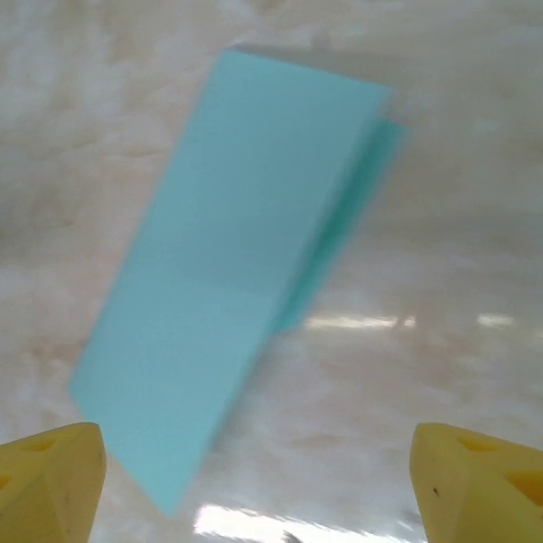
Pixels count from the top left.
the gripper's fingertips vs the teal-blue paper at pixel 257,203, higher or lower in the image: lower
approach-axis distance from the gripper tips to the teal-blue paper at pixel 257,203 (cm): 13
